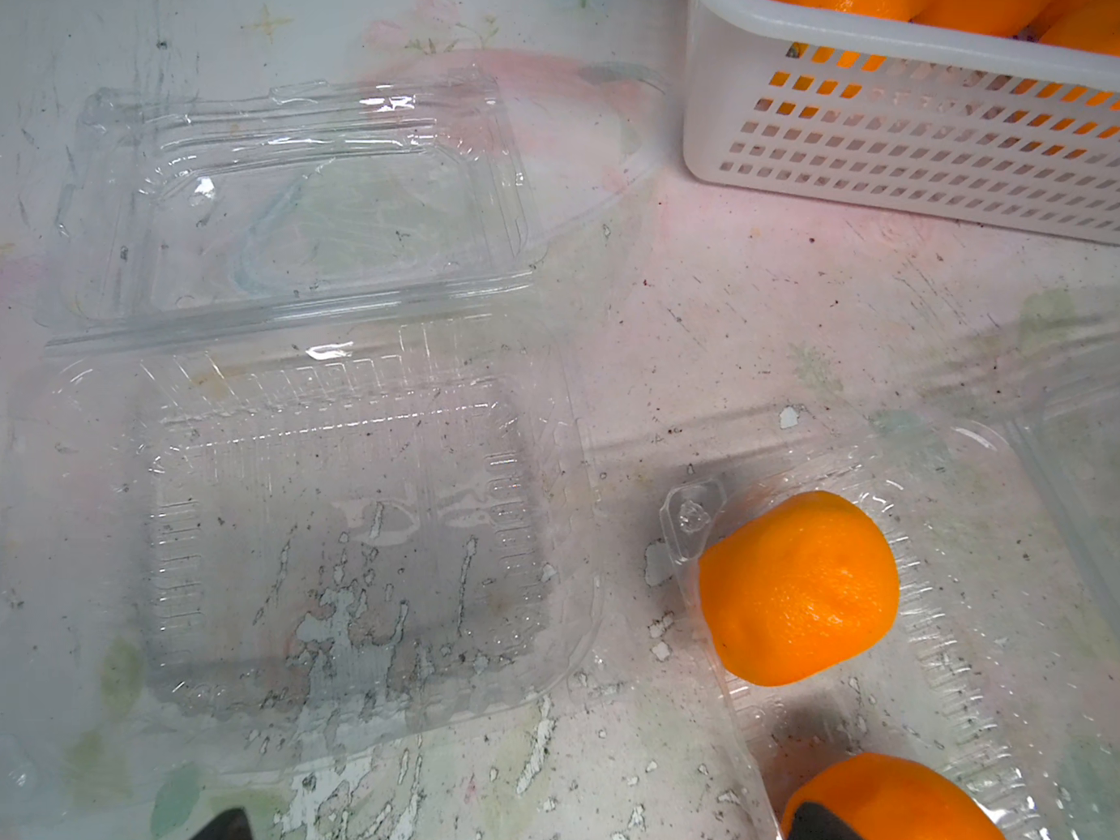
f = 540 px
1. Let me know the depth of the container near 297,498. Roughly is fine.
252 mm
2. Looking at the picture, what's the actual width of the orange near 800,582? Roughly is fine.
68 mm
3. I'm wondering whether the container near 297,498 is less wide than 500 mm. True or false?
true
